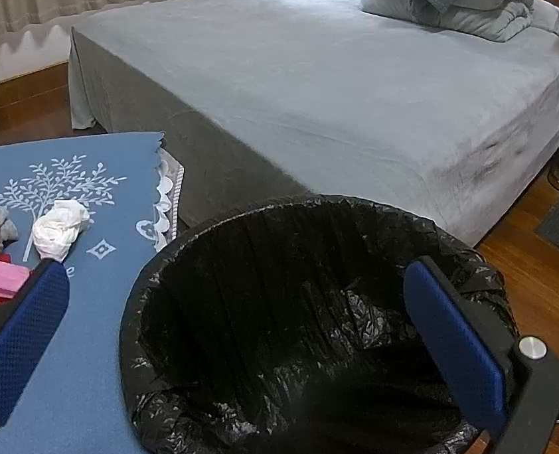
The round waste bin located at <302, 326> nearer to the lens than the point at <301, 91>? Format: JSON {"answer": true}
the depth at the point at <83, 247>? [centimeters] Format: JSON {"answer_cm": 41.9}
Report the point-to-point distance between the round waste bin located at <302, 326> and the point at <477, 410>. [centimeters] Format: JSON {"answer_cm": 39.5}
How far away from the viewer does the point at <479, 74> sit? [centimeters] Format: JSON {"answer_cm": 93.8}
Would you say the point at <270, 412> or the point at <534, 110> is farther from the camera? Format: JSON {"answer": "point at <534, 110>"}
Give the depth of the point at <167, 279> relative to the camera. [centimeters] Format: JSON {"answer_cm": 37.6}
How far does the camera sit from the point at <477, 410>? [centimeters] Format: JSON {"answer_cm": 7.9}
